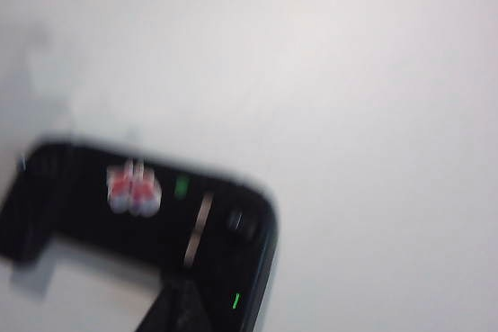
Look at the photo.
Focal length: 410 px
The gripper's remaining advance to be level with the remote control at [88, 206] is 0.181 m.
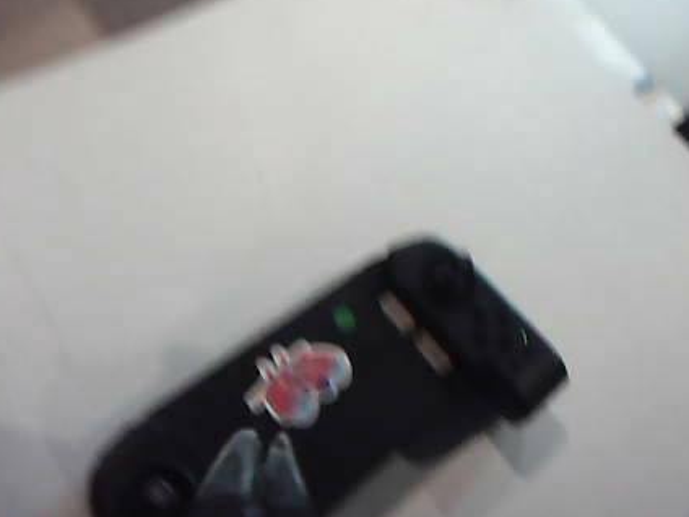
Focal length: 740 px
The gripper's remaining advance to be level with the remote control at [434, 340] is 0.219 m.
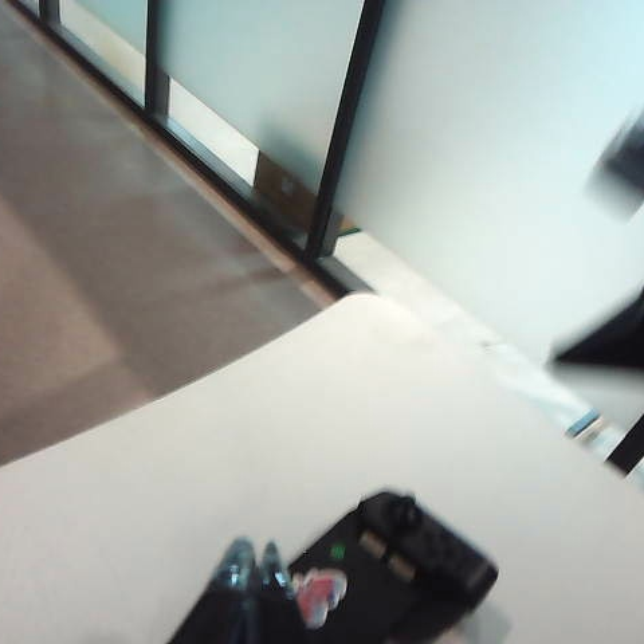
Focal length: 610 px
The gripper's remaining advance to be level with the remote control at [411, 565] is 0.227 m.
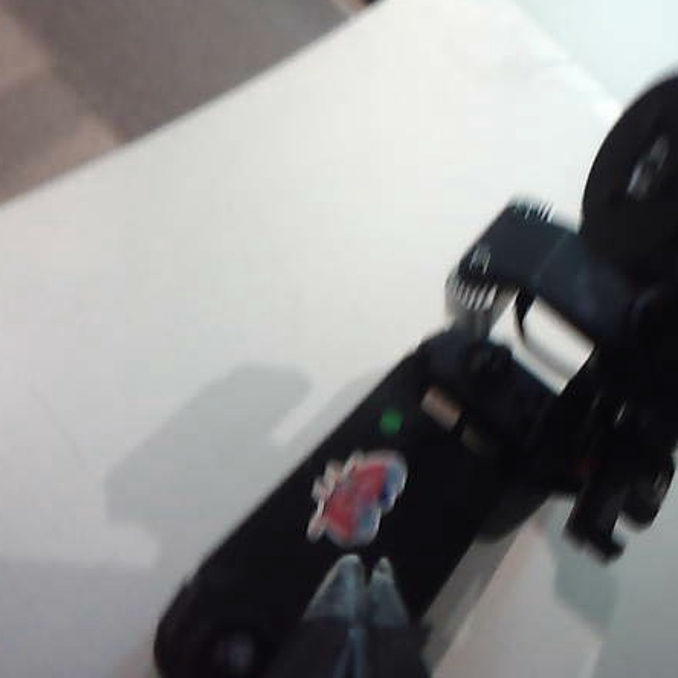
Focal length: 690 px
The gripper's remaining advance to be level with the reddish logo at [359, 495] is 0.165 m.
